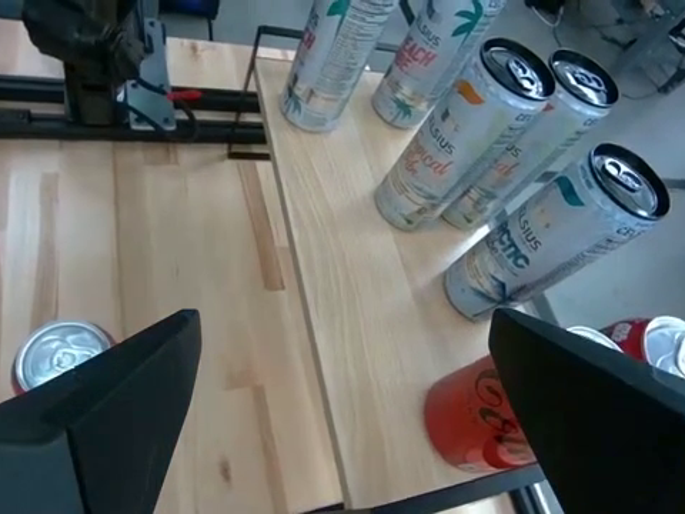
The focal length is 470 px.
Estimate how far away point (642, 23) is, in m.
2.826
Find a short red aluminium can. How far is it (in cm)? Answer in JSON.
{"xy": [662, 341], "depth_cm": 25.2}
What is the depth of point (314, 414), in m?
0.445
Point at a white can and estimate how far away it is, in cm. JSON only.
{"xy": [494, 100], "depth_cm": 27.8}
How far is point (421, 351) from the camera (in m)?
0.345
